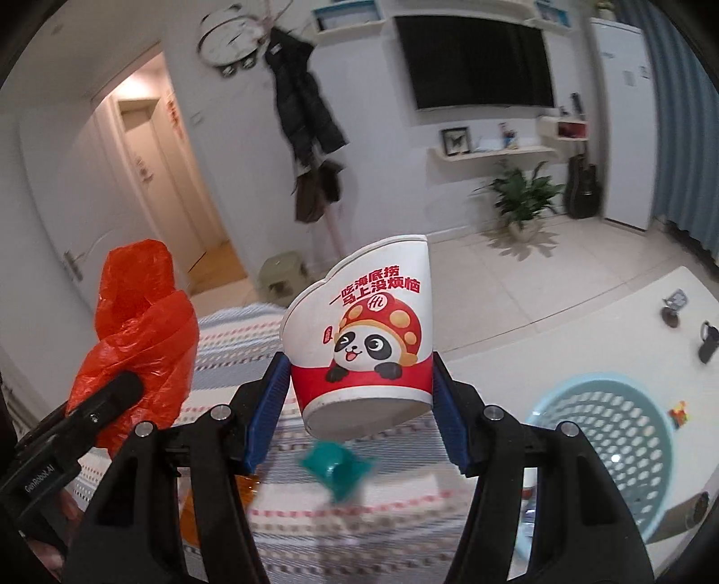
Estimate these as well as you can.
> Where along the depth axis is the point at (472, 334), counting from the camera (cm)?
The depth is 118.1 centimetres.
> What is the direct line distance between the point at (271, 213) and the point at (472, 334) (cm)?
Approximately 136.4 centimetres.
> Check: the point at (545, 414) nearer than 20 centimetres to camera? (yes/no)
No
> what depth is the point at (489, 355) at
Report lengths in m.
0.617 metres.
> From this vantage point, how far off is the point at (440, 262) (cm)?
Roughly 165.5 centimetres from the viewpoint.
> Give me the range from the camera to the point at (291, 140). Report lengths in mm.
The point at (291, 140) sits about 1021 millimetres away.
